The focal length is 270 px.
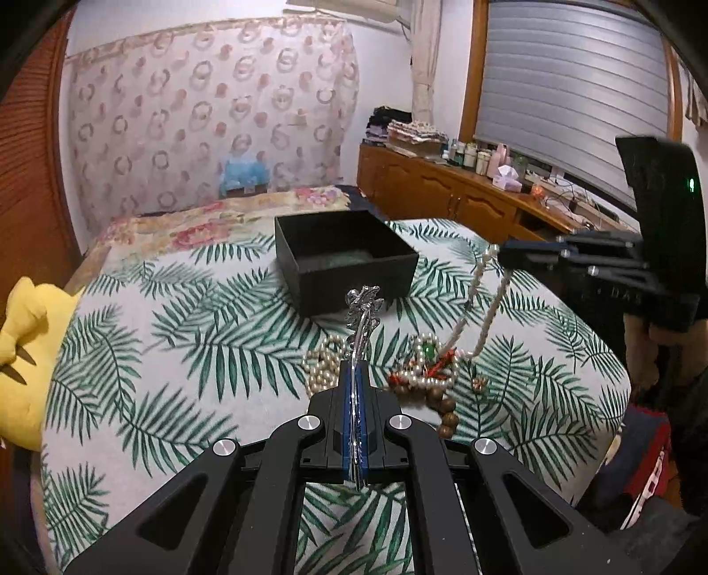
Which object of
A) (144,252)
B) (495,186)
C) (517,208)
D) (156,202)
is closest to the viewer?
(144,252)

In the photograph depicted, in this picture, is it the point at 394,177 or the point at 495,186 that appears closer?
the point at 495,186

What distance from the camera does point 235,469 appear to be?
0.059 m

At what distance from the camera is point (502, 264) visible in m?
0.168

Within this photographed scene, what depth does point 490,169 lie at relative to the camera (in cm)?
138.6

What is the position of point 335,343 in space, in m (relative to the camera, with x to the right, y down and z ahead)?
(-0.017, 0.038, 0.247)

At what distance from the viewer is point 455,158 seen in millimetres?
1627

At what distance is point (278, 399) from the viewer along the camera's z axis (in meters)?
0.196

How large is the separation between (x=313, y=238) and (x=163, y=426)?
27.8 centimetres

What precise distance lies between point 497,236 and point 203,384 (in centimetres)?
140.2

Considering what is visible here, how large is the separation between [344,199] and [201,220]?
762mm

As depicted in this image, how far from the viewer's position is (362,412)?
88 millimetres

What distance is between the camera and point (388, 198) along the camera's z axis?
197.8 centimetres

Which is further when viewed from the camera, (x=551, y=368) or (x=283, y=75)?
(x=283, y=75)

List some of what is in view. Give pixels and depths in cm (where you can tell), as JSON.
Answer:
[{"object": "bed cover", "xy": [177, 336], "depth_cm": 22.4}, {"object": "pearl strand", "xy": [492, 313]}, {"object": "plush toy", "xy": [22, 354]}, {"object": "cabinet", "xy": [443, 186], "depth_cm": 147.0}, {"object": "hairpin", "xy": [363, 312], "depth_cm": 13.7}, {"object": "open box", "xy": [345, 261]}]

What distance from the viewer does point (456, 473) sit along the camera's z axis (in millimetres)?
64

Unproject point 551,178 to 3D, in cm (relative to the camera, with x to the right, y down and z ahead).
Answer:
(122.5, -75.8, 122.8)

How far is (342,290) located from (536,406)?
8.83 inches
